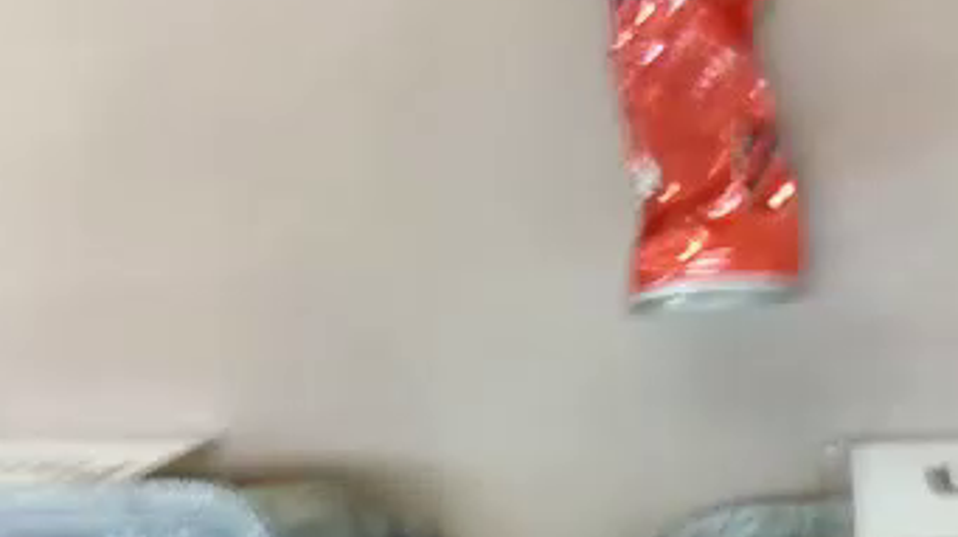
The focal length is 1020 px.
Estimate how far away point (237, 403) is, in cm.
35.1
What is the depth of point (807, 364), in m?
0.306
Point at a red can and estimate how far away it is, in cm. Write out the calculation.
Position in the image: (700, 105)
Edge pixels: (619, 100), (770, 85)
Size in the image = sqrt((770 - 619)**2 + (100 - 85)**2) = 152 px
Real size ~ 4.5 cm
Depth = focal length * real size / size in the image = 1020 * 4.5 / 152 = 30.2 cm
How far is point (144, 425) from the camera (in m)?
0.360
